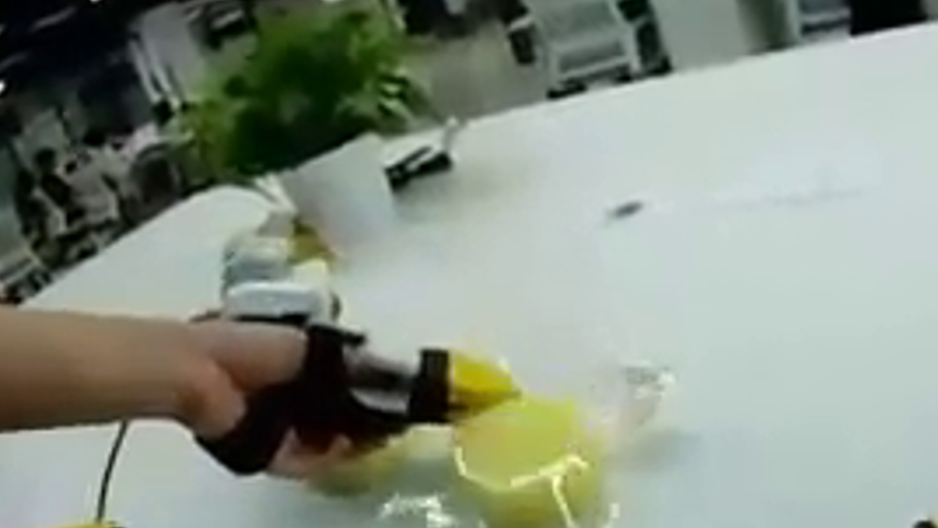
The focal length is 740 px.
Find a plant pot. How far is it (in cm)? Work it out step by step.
Position in the image: (344, 197)
Endpoints: (302, 218), (388, 179)
Apparent span = √((388 - 302)² + (218 - 179)²) = 94 px
Actual span ≈ 13.0 cm
Depth = focal length × actual span / apparent span = 740 × 13.0 / 94 = 102.3 cm
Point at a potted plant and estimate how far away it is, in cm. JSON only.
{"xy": [295, 117], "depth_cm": 90.7}
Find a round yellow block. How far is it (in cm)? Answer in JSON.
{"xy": [530, 452], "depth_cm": 38.1}
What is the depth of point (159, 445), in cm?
60.9
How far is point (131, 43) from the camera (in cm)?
527.9
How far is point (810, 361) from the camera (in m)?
0.41
